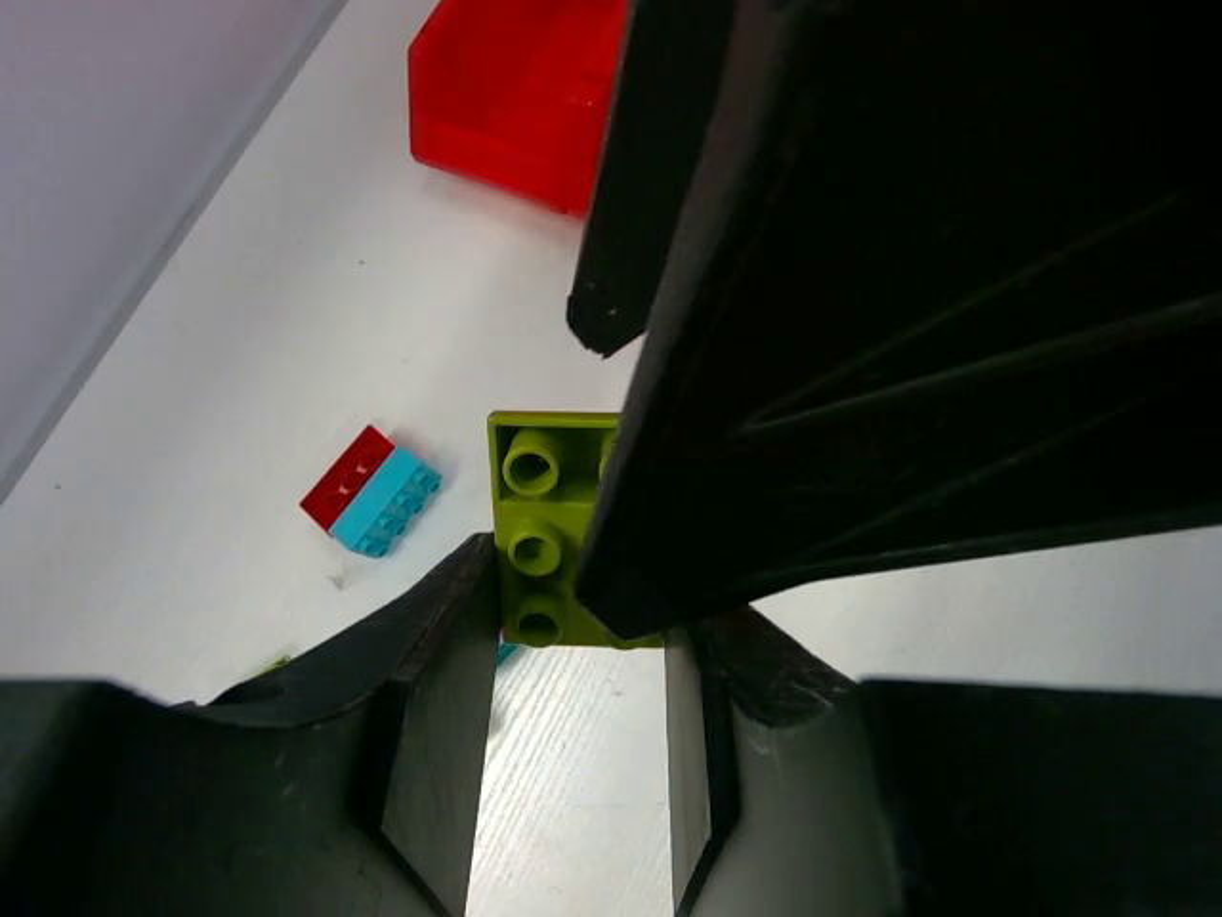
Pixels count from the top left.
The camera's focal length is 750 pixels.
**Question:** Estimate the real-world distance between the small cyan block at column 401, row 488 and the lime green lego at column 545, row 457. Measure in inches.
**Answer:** Straight line: 12.1in.

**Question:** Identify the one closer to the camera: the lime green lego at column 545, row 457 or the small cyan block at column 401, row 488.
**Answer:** The lime green lego is nearer.

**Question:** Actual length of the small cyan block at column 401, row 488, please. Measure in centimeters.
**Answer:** My estimate is 6.1cm.

